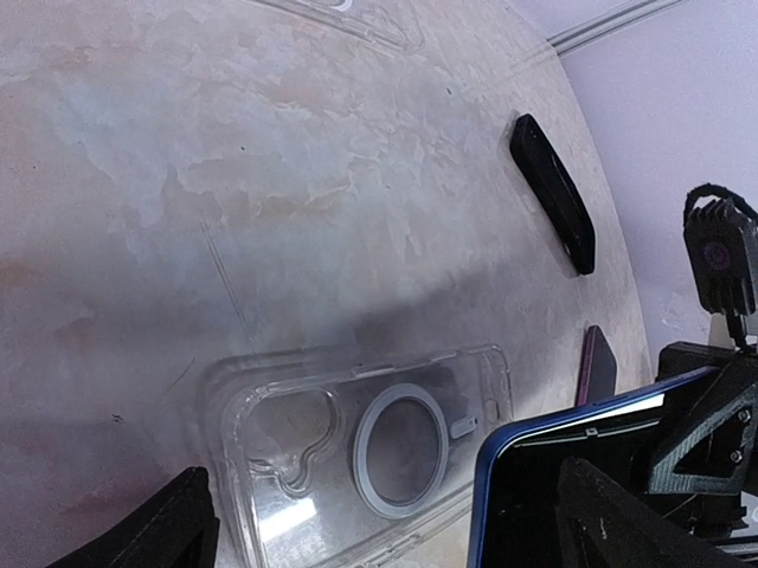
Is the phone at (514, 527) within 0.02 m of the gripper's line of approach? Answer: nope
If the hand keeps moving straight where it points, how far until the fingertips are level with the phone at (514, 527)? Answer: 0.005 m
